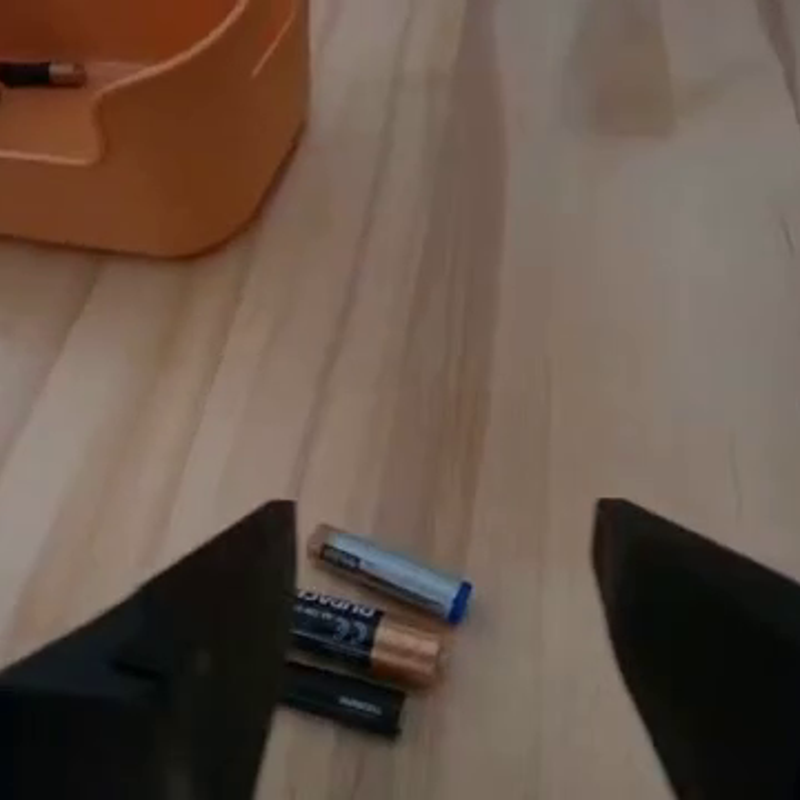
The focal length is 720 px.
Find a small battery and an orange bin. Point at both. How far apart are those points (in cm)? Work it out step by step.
Small battery: at (385, 570), depth: about 18.0 cm
Orange bin: at (125, 165), depth: about 22.1 cm
Gap in the image plane: about 14.0 cm
Depth gap = 22.1 - 18.0 = 4.1 cm
Total distance = sqrt(gap in the image plane^2 + depth gap^2) = sqrt(14.0^2 + 4.1^2) = 14.6 cm
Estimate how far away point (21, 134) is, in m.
0.321
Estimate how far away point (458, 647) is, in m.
0.175
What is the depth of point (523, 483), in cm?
20.0
